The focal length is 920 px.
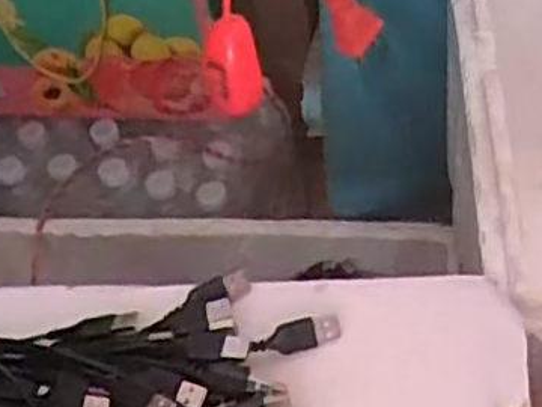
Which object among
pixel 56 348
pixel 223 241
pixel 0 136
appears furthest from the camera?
pixel 0 136

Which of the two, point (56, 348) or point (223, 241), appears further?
point (223, 241)

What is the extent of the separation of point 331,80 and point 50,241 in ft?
1.086

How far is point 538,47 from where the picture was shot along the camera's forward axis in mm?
729

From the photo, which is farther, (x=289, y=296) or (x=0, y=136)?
(x=0, y=136)

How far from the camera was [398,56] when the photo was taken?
81.1cm

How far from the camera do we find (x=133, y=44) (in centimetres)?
94.3

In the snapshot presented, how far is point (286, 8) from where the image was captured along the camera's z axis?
1011mm

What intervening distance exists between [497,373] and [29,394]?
22.4cm

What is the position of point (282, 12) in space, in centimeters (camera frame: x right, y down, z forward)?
(1.3, -21.0, 102.4)

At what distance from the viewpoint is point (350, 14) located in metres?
0.487

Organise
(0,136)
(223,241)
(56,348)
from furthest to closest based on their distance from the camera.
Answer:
1. (0,136)
2. (223,241)
3. (56,348)

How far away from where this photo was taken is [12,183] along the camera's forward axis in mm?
1010

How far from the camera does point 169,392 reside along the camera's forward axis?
431mm

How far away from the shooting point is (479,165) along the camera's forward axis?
548mm

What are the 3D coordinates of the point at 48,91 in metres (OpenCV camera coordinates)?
(-0.236, -0.119, 1.006)

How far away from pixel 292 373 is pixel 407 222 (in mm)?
478

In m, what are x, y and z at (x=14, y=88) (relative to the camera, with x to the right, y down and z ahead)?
(-0.276, -0.124, 1.019)

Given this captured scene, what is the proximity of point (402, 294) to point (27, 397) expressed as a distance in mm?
194

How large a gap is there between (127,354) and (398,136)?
1.562 feet

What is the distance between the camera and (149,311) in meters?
0.482
